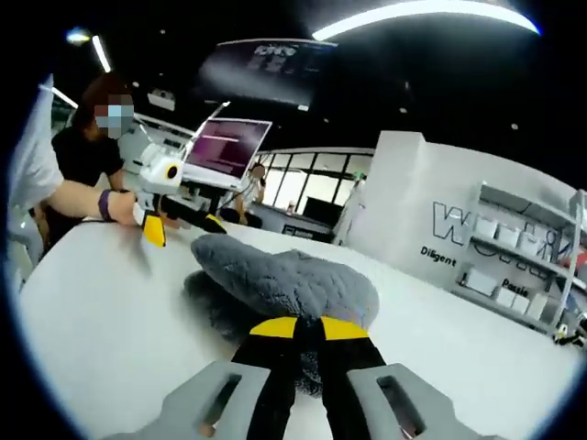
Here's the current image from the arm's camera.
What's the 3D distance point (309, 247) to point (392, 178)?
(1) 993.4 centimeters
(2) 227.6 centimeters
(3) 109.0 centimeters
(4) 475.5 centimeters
2
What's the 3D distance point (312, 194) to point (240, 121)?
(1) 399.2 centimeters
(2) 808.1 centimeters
1
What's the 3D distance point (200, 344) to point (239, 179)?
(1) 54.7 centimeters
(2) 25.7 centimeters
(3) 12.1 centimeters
1
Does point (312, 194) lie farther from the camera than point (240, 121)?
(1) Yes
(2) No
1
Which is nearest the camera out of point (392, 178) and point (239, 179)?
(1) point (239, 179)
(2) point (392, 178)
1
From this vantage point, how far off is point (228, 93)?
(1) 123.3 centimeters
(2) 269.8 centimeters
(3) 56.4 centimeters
3
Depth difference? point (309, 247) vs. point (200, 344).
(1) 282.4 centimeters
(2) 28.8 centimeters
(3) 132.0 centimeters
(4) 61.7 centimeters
4
